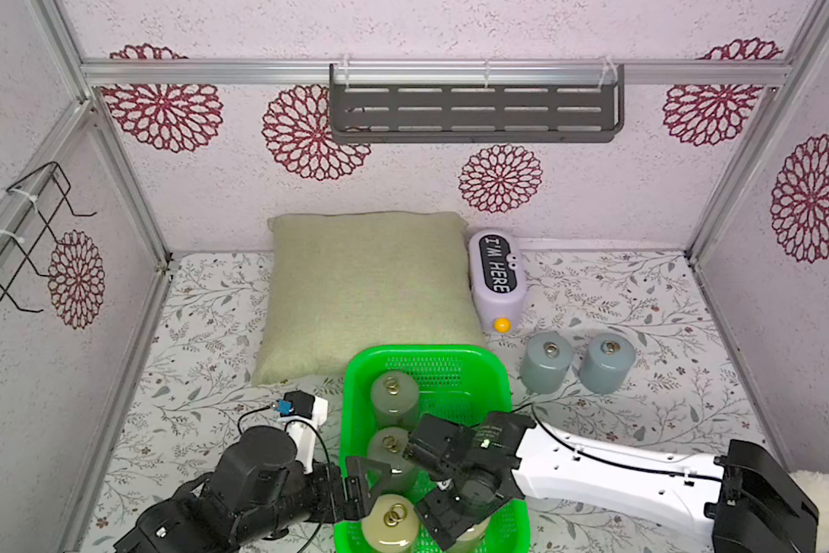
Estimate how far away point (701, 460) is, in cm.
47.9
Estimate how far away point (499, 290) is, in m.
1.03
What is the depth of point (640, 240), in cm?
127.8
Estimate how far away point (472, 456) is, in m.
0.58
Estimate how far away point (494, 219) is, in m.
1.24
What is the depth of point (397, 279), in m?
1.01
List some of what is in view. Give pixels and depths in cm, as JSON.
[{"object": "lavender digital clock", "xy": [497, 262], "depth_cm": 108.1}]
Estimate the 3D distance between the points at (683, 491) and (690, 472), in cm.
1.7
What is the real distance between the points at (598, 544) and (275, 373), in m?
0.58
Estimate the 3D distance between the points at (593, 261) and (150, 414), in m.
0.94
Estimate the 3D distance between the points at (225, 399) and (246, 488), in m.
0.53
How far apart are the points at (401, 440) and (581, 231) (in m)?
0.68
